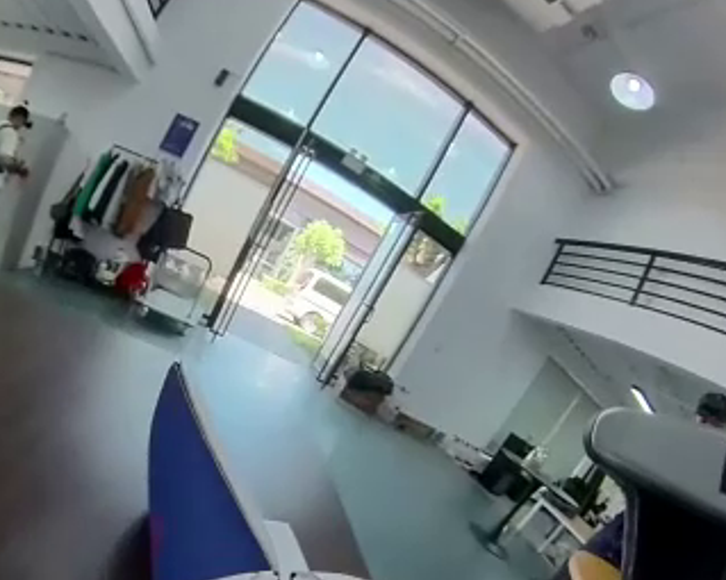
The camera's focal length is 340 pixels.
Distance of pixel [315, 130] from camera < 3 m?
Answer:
no
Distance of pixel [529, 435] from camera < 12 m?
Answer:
yes
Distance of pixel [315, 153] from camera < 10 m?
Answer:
yes
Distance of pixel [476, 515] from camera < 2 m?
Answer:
no
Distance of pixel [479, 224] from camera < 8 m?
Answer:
yes
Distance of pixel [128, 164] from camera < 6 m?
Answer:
yes
